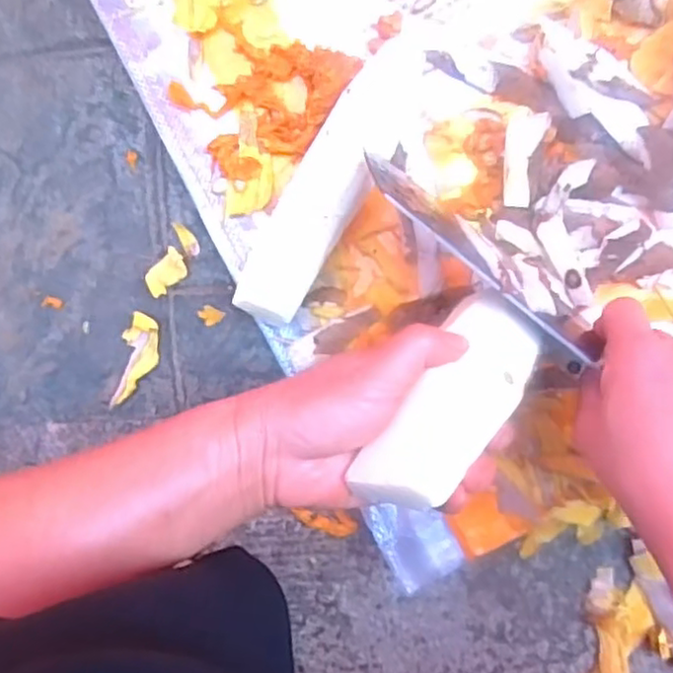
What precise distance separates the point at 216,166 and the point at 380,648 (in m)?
0.33

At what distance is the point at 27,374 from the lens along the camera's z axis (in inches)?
18.64

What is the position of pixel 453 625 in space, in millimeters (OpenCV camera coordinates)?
(76, 188, 447)

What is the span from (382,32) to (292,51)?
56 mm

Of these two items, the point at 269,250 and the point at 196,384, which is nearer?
the point at 269,250

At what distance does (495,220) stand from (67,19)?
0.31 meters

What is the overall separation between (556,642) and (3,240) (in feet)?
1.49

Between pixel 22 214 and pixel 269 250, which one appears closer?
pixel 269 250

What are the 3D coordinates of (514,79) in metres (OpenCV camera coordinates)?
(0.105, -0.151, 0.403)

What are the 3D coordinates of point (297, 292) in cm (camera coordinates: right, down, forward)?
(-2.3, -2.6, 41.0)

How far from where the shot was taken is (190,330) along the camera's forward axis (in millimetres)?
456

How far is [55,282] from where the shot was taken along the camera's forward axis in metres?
0.47

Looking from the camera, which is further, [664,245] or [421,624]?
[421,624]

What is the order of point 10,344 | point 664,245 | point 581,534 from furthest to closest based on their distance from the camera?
point 10,344 → point 581,534 → point 664,245

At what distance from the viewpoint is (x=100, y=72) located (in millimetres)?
449

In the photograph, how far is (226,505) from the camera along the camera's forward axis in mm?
306

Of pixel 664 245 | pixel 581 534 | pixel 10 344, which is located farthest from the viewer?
pixel 10 344

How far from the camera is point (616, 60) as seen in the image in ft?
1.27

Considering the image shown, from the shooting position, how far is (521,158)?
0.39 m

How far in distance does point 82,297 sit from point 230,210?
0.398 ft

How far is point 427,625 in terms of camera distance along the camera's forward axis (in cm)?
44.9

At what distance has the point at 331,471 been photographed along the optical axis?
12.50 inches

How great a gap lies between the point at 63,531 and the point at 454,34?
343 mm
